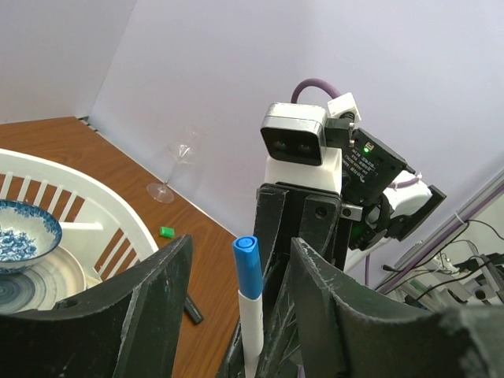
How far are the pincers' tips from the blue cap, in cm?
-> 0.6 centimetres
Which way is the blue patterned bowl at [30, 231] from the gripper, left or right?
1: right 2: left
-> 2: left
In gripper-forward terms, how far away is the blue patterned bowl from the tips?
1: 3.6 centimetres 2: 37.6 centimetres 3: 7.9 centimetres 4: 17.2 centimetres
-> 4: 17.2 centimetres
